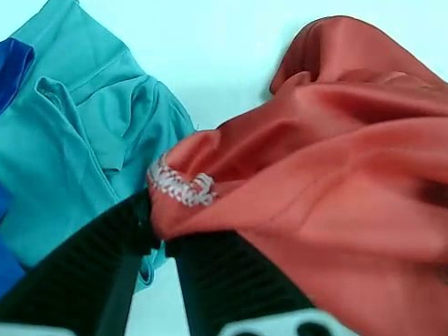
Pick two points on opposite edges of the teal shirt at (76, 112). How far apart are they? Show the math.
Physical span ≈ 11.8 cm
Edges: (3, 184), (132, 58)
Apparent span = √((132 − 3)² + (184 − 58)²) = 180 px
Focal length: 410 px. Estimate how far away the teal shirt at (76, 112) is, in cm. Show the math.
Depth = focal length × physical span ÷ apparent span = 410 × 11.8 ÷ 180 = 26.9 cm
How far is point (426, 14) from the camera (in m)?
0.252
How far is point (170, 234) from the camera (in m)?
0.119
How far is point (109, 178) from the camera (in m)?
0.253
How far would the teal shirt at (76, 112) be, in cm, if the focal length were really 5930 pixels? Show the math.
Depth = focal length × physical span ÷ apparent span = 5930 × 11.8 ÷ 180 = 388.7 cm
